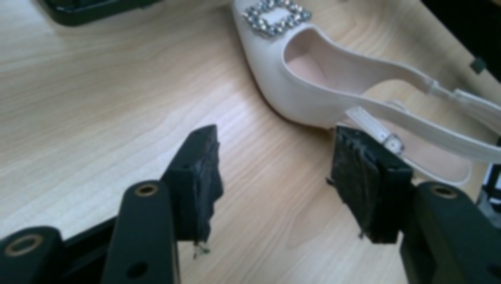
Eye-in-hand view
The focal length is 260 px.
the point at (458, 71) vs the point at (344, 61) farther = point at (458, 71)
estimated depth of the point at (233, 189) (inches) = 7.3
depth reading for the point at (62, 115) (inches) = 6.4
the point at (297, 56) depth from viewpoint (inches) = 10.2
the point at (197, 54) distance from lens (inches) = 8.7
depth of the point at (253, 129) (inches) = 8.4
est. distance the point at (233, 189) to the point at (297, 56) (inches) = 6.0
